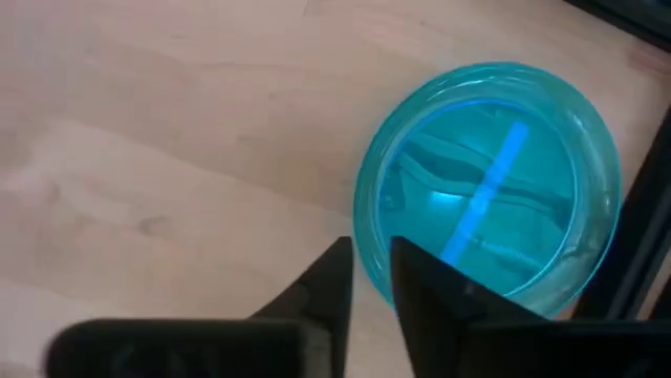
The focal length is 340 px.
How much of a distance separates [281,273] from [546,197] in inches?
5.64

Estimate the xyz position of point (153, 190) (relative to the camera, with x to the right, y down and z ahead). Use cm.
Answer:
(-9.3, -0.1, 17.3)

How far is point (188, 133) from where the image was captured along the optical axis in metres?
0.168

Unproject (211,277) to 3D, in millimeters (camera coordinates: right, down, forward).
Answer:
(-67, 46, 182)

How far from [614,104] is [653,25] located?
38 millimetres

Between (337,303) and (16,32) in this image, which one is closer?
(337,303)

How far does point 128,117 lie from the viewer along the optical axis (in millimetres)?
166

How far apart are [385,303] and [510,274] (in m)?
0.068

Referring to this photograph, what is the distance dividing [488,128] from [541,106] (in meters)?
0.027

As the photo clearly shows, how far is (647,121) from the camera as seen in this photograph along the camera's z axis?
182mm

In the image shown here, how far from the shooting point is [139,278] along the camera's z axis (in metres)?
0.180

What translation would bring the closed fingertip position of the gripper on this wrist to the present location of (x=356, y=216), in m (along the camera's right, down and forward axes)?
(0.000, -0.005, 0.068)

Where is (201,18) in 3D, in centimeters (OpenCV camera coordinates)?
(-6.4, -8.2, 16.0)

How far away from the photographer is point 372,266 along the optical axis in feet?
0.585

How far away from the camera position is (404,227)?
17.1 centimetres

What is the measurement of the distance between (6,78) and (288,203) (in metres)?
0.146

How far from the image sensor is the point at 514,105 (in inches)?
6.33

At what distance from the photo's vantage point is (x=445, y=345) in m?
0.065

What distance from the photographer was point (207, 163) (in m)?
0.172

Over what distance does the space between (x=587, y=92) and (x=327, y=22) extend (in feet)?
0.459

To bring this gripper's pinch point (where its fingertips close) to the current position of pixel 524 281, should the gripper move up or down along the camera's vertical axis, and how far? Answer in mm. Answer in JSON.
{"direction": "down", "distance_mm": 28}

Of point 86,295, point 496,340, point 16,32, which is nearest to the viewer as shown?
point 496,340

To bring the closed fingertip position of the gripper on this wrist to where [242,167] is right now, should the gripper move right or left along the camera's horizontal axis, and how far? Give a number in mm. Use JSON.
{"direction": "left", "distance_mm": 58}

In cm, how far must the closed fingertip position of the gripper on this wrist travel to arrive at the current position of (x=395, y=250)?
1.5

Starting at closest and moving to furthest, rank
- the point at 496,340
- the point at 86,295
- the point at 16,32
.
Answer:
the point at 496,340 → the point at 16,32 → the point at 86,295

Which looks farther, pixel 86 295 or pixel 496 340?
pixel 86 295
